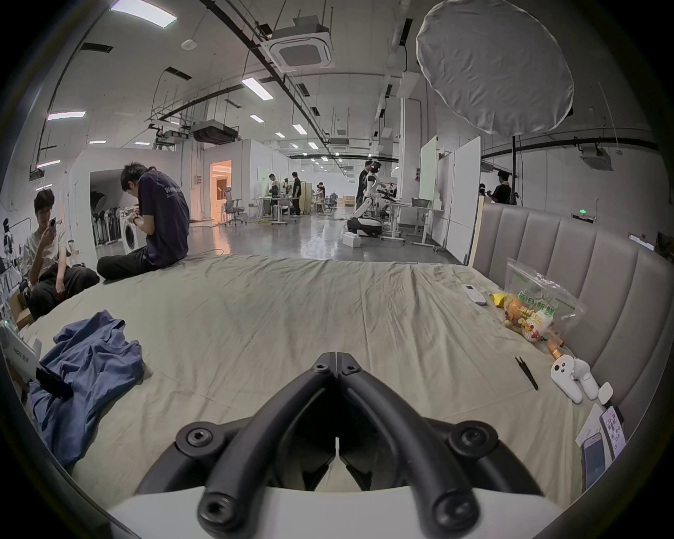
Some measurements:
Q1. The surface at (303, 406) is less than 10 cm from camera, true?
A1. Yes.

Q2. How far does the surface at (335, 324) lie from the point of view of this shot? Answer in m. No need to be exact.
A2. 0.46 m.

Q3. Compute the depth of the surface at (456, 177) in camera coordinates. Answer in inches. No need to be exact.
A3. 100 in.

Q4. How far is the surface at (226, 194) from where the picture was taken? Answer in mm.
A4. 4930 mm.

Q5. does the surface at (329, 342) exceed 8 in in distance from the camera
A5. Yes.

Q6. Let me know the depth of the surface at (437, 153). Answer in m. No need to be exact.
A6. 3.00 m.

